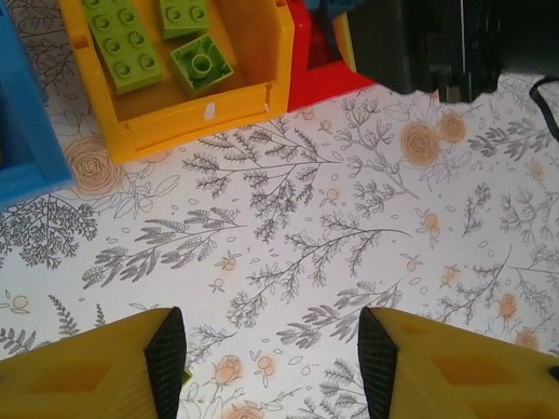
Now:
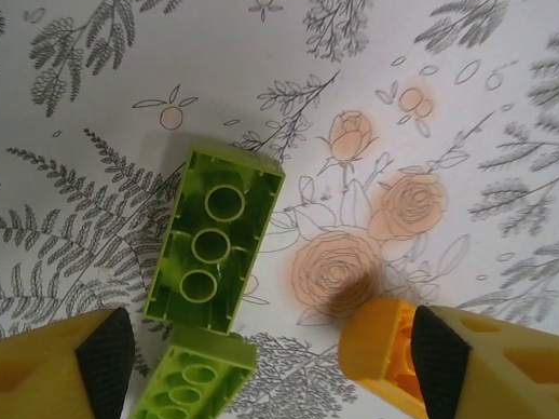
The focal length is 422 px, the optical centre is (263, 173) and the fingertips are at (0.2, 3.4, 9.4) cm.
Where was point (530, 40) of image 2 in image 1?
[327, 356]
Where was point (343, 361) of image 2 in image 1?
out of view
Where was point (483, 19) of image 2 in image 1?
[309, 337]
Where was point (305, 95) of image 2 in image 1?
[216, 338]
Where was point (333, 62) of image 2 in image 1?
[236, 327]
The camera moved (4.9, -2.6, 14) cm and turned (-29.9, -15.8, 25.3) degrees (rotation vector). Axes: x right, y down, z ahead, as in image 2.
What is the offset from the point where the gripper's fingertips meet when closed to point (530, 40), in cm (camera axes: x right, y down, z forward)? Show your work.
Match in image 1: (327, 356)
Lens distortion: small
With the camera's turn undone = (327, 356) rotated by (29.9, 15.8, -25.3) degrees = (473, 64)
Parallax in x = 473 − 530 = -57 px
Pixels from centre = 473 − 263 = 210 px
Depth = (focal length × move right − pixels from centre × move ahead) ÷ parallax = (422 × 4.9 − 210 × 14) ÷ (-57) = (2067.8 − 2940) ÷ (-57) = -872.2 ÷ (-57) = 15.3 cm
Right of the camera = (x − centre x) × depth ÷ focal length = (530 − 263) × 15.3 ÷ 422 = 9.7 cm
Down from the camera = (y − centre y) × depth ÷ focal length = (40 − 173) × 15.3 ÷ 422 = -4.8 cm
Offset = (right, down, depth) − fingertips = (9.7, -4.8, 15.3) − (0.2, 3.4, 9.4) = (9.5, -8.2, 5.9) cm
Is that point where the fingertips would close? no
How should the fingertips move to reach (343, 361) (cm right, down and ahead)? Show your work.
Match in image 1: out of view, so can't triangulate
Depth by eye ≈ 16.6 cm
Right of the camera = (x − centre x) × depth ÷ focal length = (343 − 263) × 16.6 ÷ 422 = 3.1 cm
Down from the camera = (y − centre y) × depth ÷ focal length = (361 − 173) × 16.6 ÷ 422 = 7.4 cm
Offset = (right, down, depth) − fingertips = (3.1, 7.4, 16.6) − (0.2, 3.4, 9.4) = (2.9, 4.0, 7.2) cm
Is that point where the fingertips would close? no
